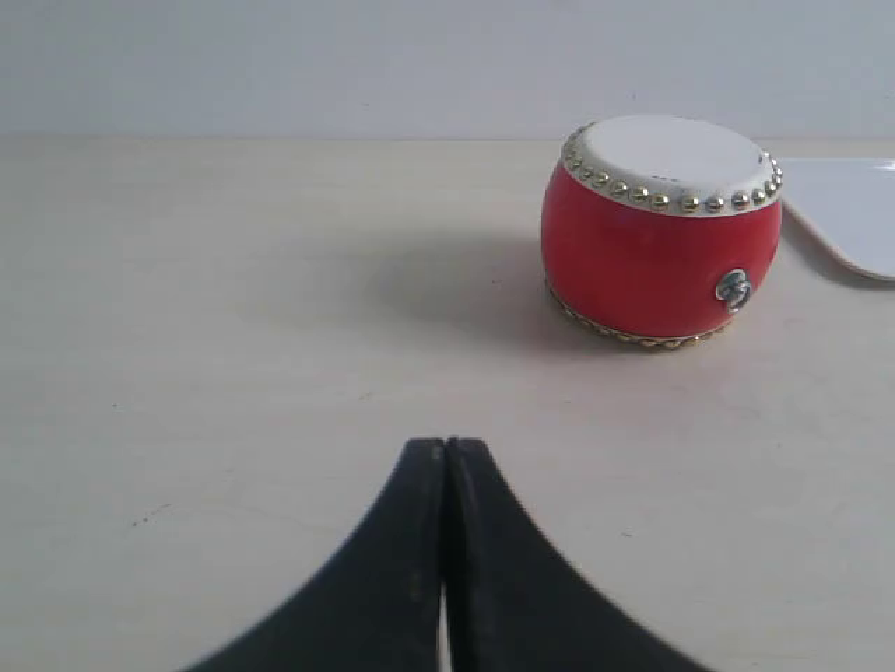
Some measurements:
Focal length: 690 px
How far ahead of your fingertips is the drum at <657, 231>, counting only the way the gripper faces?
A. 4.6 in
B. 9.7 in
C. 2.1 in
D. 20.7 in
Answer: B
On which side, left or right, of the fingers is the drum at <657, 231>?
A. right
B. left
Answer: A
